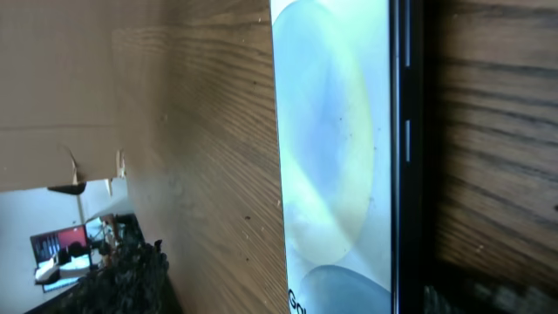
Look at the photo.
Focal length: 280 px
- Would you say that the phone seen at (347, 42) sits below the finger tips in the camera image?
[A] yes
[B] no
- [B]
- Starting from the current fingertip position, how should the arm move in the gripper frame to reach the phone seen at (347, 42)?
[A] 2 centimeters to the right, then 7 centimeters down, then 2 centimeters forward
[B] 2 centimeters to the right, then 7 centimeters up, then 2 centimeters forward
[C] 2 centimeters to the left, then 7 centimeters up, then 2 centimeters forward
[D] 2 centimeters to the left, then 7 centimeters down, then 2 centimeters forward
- [B]
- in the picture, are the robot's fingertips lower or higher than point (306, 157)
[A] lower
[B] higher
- [A]
